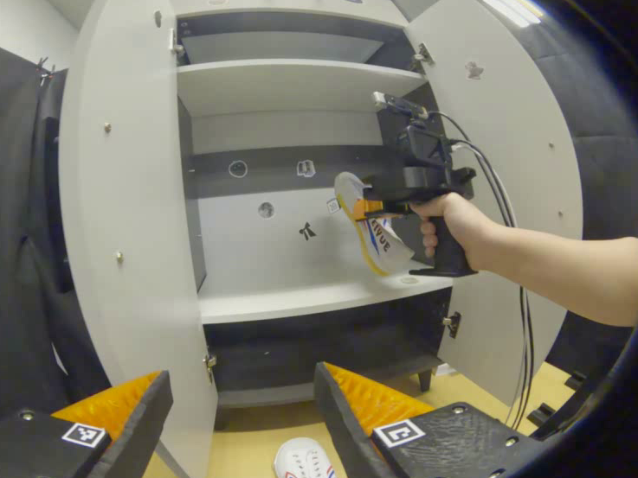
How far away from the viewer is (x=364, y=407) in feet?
0.330

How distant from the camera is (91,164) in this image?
0.349 feet

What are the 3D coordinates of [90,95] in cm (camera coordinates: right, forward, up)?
(-12.0, 9.5, 9.6)

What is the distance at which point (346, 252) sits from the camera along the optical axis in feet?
2.367

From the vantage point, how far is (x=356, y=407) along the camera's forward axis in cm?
10.1

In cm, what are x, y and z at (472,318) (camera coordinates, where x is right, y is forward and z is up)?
(31.1, 46.1, -16.8)

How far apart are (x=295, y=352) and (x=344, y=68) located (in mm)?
677

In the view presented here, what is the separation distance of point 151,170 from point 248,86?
1.251 ft

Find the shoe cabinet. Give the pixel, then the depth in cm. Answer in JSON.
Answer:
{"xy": [286, 87], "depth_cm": 50.3}

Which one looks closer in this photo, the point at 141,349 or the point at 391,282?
the point at 141,349

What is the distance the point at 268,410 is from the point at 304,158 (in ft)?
2.226

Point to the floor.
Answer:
[243,477]

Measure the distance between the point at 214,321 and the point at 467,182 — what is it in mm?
403

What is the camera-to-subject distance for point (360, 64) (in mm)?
443

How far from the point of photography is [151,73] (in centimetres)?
20.1

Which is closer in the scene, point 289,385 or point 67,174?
point 67,174

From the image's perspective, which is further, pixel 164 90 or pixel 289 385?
pixel 289 385

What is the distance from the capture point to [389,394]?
4.31 inches

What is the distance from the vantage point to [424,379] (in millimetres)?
523
